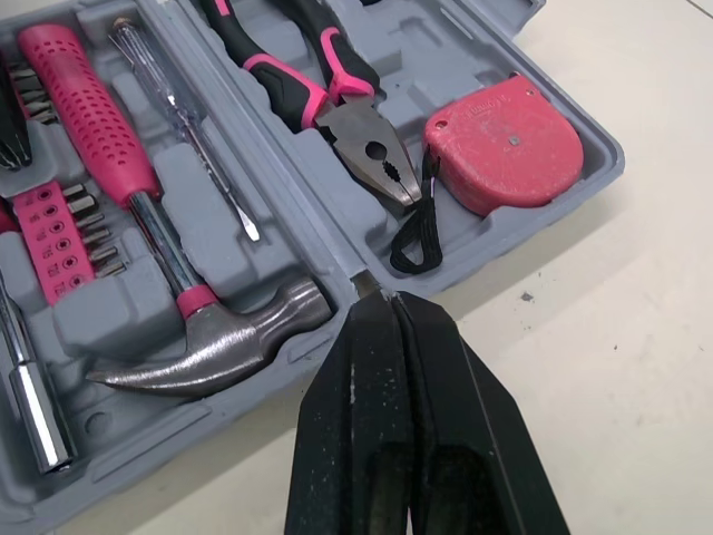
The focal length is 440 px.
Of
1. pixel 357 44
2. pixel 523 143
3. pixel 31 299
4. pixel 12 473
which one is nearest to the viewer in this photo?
pixel 12 473

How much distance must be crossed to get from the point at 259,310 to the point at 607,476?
12.9 cm

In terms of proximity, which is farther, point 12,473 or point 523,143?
point 523,143

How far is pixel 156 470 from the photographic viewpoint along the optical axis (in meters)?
0.127

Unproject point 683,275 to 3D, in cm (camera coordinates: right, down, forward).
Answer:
(13.3, 0.2, 17.7)

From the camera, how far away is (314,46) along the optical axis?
197 mm

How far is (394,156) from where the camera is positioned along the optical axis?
171mm

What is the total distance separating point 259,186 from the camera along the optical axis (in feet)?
0.533

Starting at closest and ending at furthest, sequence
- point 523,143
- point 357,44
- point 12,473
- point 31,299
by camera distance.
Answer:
point 12,473 → point 31,299 → point 523,143 → point 357,44

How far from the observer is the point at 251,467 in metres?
0.139

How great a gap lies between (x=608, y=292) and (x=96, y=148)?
0.206 metres

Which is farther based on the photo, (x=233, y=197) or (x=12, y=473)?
(x=233, y=197)

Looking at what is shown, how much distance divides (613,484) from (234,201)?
0.164 m

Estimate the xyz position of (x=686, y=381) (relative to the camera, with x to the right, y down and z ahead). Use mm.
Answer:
(121, 41, 159)

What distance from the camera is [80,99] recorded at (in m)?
0.174

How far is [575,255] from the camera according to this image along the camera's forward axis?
6.96 inches

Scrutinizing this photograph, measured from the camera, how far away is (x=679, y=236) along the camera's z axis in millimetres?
184

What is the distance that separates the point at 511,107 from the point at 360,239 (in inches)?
3.55

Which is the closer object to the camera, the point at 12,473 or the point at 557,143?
the point at 12,473

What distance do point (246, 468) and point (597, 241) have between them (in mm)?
161

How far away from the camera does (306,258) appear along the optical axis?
152 mm

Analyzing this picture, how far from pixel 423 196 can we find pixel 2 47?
0.193 metres

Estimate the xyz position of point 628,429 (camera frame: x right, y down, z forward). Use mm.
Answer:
(94, 55, 150)
